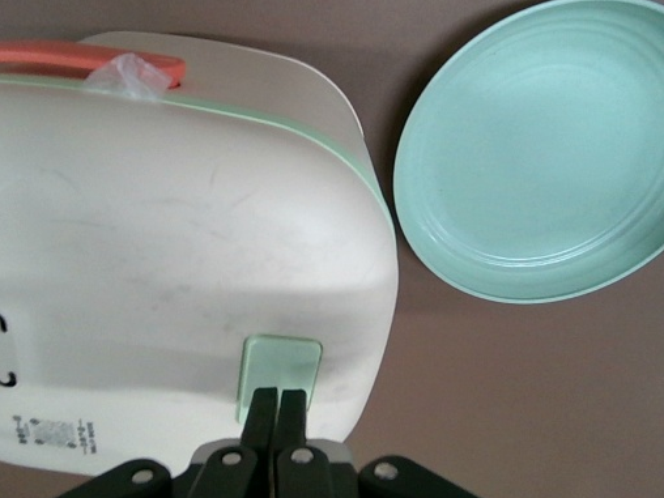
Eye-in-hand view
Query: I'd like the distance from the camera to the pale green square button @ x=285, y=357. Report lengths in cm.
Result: roughly 16.7cm
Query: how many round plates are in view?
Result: Just one
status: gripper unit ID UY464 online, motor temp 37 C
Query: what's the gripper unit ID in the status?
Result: The gripper unit ID is UY464.
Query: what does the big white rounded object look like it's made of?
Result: Looks like plastic
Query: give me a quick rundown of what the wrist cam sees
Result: A white, round-cornered case-like object with a green edge and a red-orange handle-like bar sits next to a mint green plate on a brownish surface, with black gripper fingers at the bottom.
